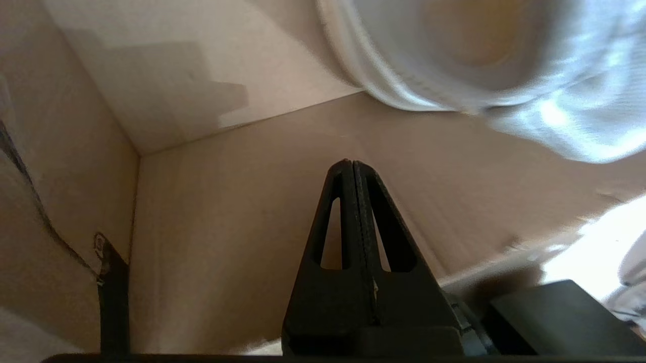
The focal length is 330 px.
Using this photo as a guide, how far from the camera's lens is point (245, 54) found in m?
0.176

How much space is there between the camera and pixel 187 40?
0.162 meters

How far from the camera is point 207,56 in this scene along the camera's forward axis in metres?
0.171

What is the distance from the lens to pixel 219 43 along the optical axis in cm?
16.9

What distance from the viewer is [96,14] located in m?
0.147

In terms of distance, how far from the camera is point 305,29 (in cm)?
17.7

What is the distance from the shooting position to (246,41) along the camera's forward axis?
173 mm

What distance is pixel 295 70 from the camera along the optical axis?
18.7 cm

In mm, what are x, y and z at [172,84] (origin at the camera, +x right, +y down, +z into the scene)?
(-79, -53, 168)

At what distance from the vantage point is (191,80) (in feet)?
0.564
